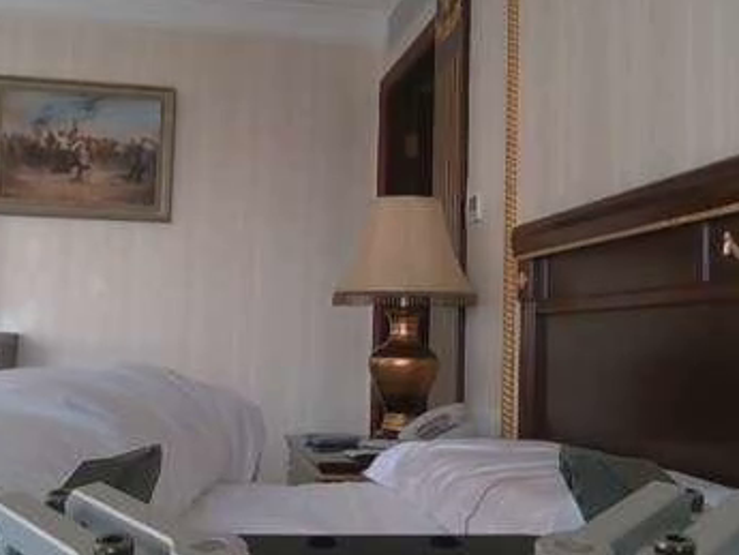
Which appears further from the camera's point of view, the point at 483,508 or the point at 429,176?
the point at 429,176

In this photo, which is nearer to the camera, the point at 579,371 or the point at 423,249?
the point at 579,371

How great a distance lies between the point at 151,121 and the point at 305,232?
2.749 ft

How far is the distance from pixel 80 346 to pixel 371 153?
5.076ft

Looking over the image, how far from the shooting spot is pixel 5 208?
346.5 cm

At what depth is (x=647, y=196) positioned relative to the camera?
1.562 m

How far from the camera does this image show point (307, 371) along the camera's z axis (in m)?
3.711

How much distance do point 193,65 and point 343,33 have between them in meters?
0.709

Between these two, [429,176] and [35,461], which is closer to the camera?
[35,461]

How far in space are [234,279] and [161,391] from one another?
89.16 inches

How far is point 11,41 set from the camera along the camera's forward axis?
3521mm

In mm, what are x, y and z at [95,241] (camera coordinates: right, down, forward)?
(-1182, -158, 3548)

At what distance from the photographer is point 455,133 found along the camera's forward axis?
2784 millimetres

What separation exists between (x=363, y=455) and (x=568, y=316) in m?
0.597

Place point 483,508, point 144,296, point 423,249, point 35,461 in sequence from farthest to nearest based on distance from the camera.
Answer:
point 144,296
point 423,249
point 483,508
point 35,461

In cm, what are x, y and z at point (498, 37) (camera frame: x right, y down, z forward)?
(37.7, -71.1, 249.7)

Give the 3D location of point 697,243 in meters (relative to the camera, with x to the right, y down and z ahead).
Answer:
(0.550, -0.058, 1.441)

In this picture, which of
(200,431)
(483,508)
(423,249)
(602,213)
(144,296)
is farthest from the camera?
(144,296)

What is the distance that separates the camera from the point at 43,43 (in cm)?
355.3

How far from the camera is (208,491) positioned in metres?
1.613

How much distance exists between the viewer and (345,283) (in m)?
2.509

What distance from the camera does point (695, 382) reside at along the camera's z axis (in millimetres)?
1440

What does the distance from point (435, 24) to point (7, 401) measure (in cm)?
239.2
